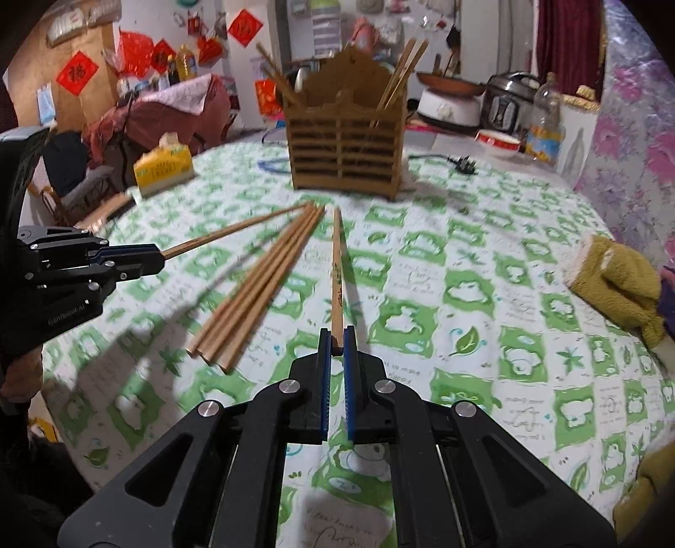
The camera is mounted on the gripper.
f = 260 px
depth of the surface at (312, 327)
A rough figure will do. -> The surface at (312, 327) lies at roughly 17 cm from the camera.
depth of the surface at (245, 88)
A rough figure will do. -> The surface at (245, 88) lies at roughly 205 cm from the camera.
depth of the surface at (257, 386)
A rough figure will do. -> The surface at (257, 386) lies at roughly 14 cm from the camera.
